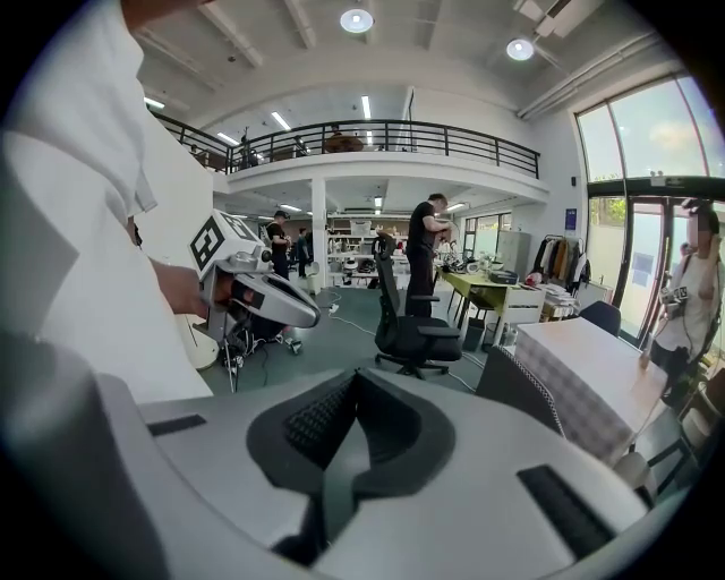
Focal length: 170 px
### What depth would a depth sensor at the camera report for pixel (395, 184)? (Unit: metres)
About 3.66m.

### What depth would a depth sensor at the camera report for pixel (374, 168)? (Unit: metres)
About 2.93m.

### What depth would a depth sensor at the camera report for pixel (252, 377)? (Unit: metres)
About 1.23m.

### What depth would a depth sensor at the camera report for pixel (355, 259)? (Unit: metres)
About 3.86m.

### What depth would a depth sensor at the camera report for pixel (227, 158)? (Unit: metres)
About 3.10m.

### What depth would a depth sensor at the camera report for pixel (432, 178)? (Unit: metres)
About 2.89m.

